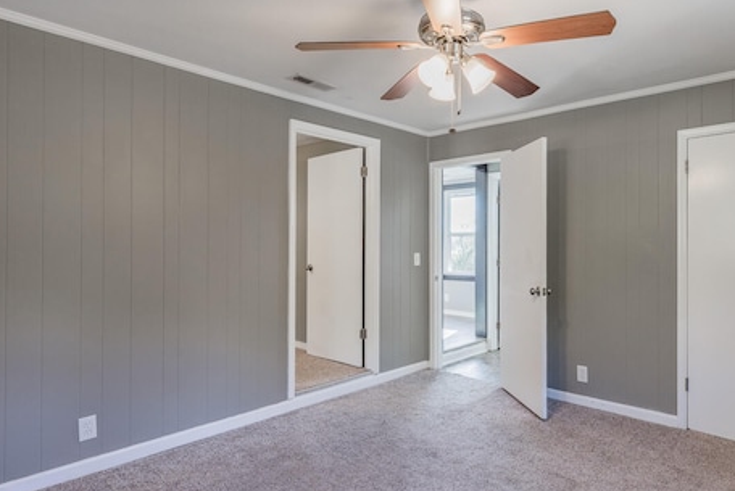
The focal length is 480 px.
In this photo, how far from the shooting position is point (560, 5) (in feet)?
7.32

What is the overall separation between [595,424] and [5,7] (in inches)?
169

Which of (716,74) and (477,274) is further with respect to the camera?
(477,274)

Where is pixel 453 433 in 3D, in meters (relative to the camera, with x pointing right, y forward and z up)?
(0.61, 3.25, -1.31)

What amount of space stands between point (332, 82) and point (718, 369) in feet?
10.9

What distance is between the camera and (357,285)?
15.1ft

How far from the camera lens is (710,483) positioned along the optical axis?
241cm

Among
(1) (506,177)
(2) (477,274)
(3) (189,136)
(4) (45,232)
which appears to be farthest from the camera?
(2) (477,274)

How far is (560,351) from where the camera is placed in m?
3.85

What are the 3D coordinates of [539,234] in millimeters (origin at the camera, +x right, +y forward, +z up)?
(1315, 3508, 86)

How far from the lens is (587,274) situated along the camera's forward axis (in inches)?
144

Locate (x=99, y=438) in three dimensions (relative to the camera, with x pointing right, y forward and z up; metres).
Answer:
(-1.52, 2.91, -1.11)

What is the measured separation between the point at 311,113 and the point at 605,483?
3.29 meters

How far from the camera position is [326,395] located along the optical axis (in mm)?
4022

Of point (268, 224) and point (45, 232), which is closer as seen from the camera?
point (45, 232)

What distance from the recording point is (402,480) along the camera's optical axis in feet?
8.65

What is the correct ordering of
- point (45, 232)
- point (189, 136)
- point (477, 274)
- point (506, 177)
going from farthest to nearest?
point (477, 274), point (506, 177), point (189, 136), point (45, 232)

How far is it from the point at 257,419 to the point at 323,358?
1.50m

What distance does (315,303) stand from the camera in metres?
5.17

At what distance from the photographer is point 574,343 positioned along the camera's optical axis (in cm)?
375

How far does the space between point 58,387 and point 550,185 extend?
364cm

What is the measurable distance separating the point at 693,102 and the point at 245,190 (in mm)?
3230

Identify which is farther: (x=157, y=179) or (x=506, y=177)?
(x=506, y=177)
